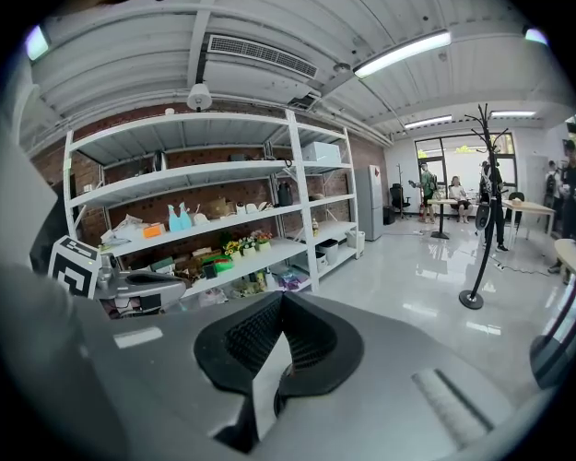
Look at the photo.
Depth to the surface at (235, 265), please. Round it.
1.12 m
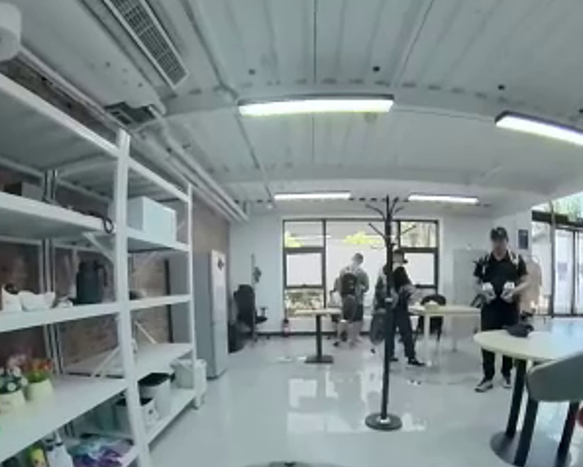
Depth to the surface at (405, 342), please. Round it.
3.37 m
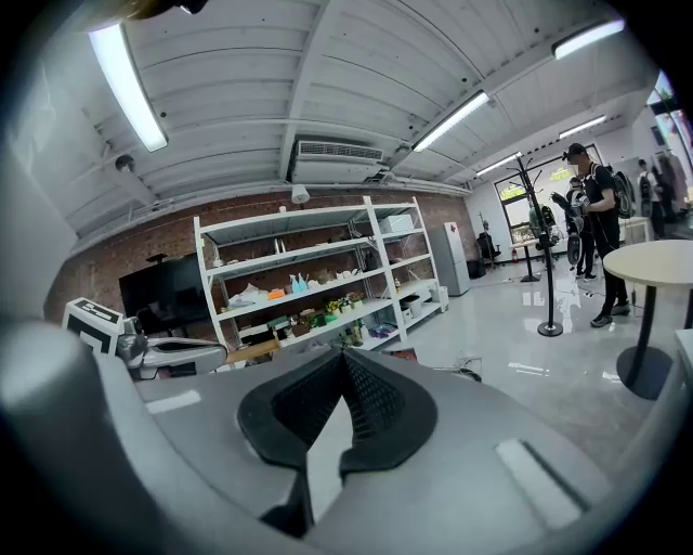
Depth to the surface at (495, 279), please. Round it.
2.97 m
